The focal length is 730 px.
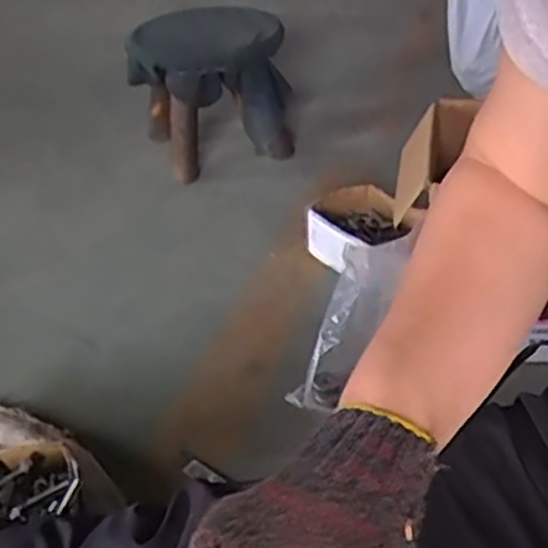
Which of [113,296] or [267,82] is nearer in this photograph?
[113,296]

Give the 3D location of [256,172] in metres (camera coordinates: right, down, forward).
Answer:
(-0.031, -0.184, 1.338)

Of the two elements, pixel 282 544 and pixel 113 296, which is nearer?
pixel 282 544

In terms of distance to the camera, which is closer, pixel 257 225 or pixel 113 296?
pixel 113 296

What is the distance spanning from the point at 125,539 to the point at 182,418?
380 mm

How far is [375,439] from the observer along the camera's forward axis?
26.9 centimetres

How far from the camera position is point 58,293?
105.9 centimetres

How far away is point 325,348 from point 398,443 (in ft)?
1.880

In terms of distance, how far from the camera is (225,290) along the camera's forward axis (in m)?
1.063

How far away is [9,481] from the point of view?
0.713 m

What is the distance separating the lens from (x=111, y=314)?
1.014m

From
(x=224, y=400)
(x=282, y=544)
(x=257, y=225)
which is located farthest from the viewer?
(x=257, y=225)

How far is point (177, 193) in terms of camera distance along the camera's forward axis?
1307 millimetres

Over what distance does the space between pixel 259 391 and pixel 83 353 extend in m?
0.236

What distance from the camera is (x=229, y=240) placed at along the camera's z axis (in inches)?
46.65

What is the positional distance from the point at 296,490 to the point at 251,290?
80.2 centimetres

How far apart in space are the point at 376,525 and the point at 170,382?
0.685 meters

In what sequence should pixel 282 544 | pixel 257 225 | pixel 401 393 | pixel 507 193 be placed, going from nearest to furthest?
pixel 282 544 < pixel 401 393 < pixel 507 193 < pixel 257 225

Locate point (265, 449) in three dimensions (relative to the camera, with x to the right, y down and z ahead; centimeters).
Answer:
(-1.0, 20.0, 83.2)

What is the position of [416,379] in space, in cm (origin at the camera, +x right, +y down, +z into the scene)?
(5.8, 4.3, 29.7)

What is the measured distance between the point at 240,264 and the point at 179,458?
0.377 metres

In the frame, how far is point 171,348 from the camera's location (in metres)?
0.962

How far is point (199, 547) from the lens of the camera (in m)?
0.254
